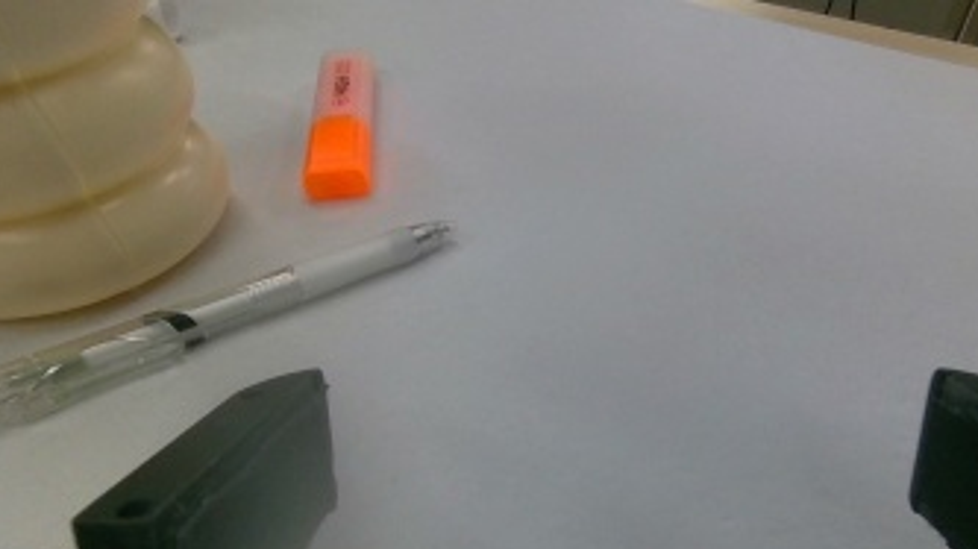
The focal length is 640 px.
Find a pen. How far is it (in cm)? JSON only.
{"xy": [16, 391], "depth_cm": 16.9}
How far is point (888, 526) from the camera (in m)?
0.143
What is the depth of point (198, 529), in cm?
5.8
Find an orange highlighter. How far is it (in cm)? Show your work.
Position in the image: (342, 133)
Endpoints: (313, 124), (372, 125)
Apparent size = √((372 - 313)² + (125 - 124)²) = 59 px
True size ≈ 2.2 cm
Depth = focal length · true size / apparent size = 640 · 2.2 / 59 = 23.9 cm
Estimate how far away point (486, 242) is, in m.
0.219
